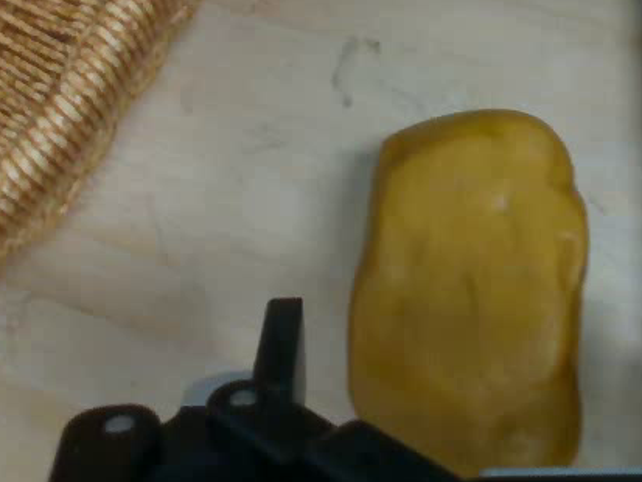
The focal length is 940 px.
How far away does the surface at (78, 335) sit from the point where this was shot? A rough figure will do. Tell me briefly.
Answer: Roughly 26 centimetres from the viewpoint.
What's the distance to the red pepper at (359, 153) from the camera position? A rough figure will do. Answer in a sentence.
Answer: There isn't a red pepper in this view.
